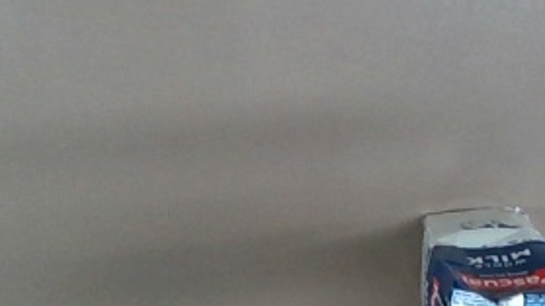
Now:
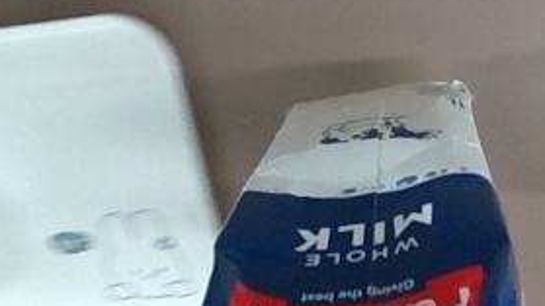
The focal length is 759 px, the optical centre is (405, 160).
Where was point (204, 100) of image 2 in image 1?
out of view
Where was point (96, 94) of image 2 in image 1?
out of view
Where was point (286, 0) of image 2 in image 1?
out of view
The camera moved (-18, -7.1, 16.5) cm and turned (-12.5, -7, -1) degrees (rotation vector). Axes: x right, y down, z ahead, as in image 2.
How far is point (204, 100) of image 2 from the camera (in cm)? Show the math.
Match in image 1: out of view, so can't triangulate
Estimated depth ≈ 42.8 cm
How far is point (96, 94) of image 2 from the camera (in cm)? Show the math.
Match in image 1: out of view, so can't triangulate
Estimated depth ≈ 42.8 cm
